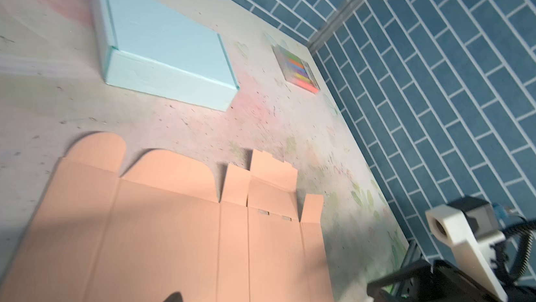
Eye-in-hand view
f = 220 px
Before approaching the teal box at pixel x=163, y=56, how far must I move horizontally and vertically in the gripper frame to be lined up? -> Shift 12.2 cm to the left and 8.9 cm up.
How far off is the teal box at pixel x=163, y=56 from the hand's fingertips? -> Distance is 25.9 cm.
